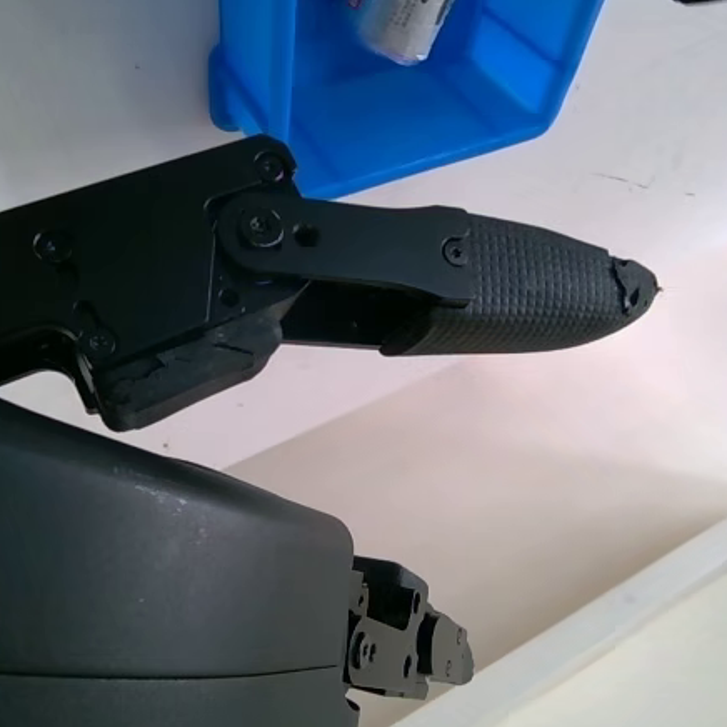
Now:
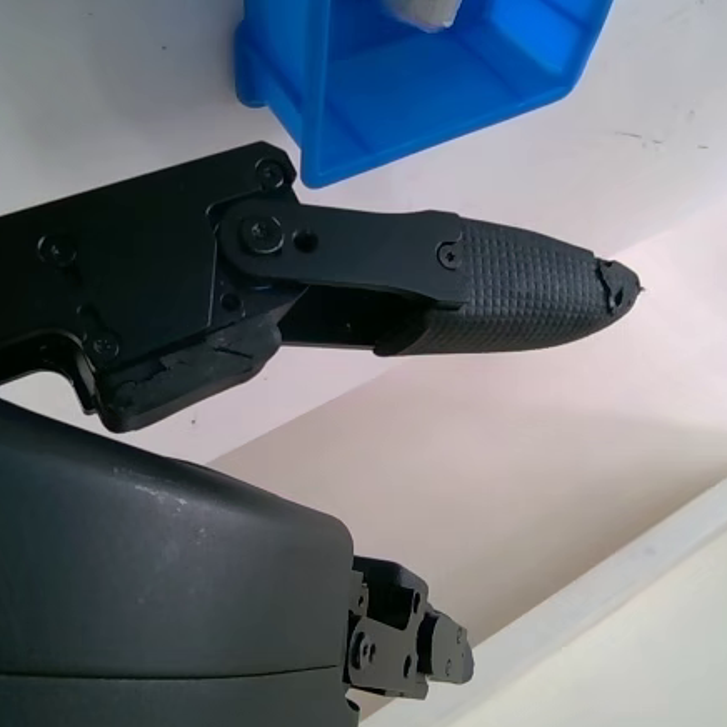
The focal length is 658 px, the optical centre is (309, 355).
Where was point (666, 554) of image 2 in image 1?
[647, 604]
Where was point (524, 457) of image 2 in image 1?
[508, 499]
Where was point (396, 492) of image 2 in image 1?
[376, 530]
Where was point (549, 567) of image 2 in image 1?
[530, 614]
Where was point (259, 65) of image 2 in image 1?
[232, 89]
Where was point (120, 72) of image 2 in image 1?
[92, 90]
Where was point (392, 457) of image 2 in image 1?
[374, 494]
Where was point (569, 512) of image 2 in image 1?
[552, 557]
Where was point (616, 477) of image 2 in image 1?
[600, 523]
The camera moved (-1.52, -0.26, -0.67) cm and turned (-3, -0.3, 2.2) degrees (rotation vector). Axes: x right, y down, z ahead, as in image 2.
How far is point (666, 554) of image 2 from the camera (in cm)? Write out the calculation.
In image 1: (647, 604)
Lens distortion: small
With the camera's turn undone = (647, 604) rotated by (3, 0.3, -2.2) degrees = (654, 553)
Shift in x = 654 - 666 = -12 px
Pixels from centre = 654 - 309 = 345 px
Depth = (focal length * move right - pixels from centre * move ahead) / shift = (658 * (-1.52) - 345 * (-0.67)) / (-12) = (-1000.16 - (-231.15)) / (-12) = -769.01 / (-12) = 64.1 cm
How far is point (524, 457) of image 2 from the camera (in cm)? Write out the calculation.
In image 1: (508, 499)
Lens distortion: small
With the camera's turn undone = (508, 499) rotated by (3, 0.3, -2.2) degrees = (515, 456)
Shift in x = 515 - 524 = -9 px, too small to triangulate
Depth: about 88.9 cm
